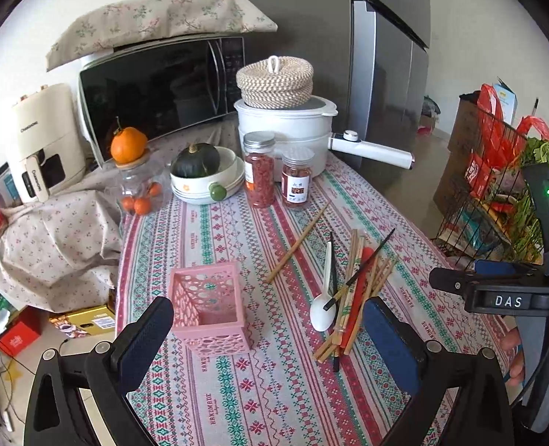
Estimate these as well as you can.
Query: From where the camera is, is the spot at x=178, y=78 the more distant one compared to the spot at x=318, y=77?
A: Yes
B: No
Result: B
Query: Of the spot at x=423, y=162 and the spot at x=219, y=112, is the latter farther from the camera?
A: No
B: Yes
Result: A
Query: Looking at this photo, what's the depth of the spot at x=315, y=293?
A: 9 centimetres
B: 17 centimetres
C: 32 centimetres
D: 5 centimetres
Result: C
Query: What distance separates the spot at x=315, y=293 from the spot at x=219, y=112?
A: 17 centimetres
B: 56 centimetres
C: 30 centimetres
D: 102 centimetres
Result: B
